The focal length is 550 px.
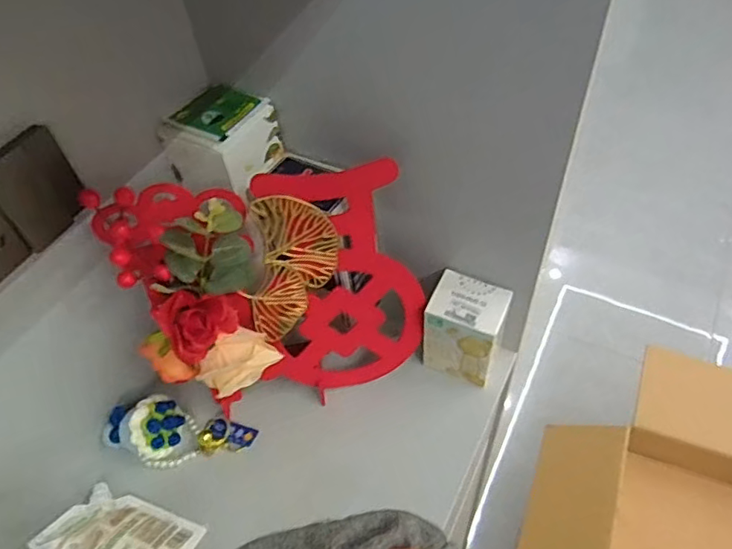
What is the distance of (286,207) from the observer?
17.35 inches

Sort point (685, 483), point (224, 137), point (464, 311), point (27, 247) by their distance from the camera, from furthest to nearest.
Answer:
point (685, 483) → point (464, 311) → point (224, 137) → point (27, 247)

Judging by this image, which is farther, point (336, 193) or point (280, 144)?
point (280, 144)

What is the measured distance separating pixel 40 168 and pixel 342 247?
0.766ft

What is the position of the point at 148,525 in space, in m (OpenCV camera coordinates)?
(-0.190, 0.219, 0.481)

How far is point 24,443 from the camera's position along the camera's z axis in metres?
0.47

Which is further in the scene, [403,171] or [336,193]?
[403,171]

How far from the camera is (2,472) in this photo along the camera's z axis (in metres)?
0.46

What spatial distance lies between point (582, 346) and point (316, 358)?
1358mm

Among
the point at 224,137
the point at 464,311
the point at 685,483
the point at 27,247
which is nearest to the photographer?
the point at 27,247

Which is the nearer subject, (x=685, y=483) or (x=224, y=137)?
(x=224, y=137)

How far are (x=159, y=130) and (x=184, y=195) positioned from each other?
0.300ft

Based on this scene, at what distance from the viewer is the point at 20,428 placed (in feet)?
1.52

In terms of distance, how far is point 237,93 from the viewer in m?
0.49

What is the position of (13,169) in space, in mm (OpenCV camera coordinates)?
(-232, -69, 363)

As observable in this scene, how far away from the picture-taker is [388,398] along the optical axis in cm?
61.7

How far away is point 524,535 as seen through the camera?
1.24 meters

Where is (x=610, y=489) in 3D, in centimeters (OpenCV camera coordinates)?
(51.4, 45.3, 116.1)

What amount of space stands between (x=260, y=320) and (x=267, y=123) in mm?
177

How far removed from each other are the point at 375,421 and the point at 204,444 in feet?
0.60

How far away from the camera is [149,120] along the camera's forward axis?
0.47m

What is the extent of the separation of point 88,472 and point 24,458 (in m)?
0.07

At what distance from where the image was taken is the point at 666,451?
1.21 meters
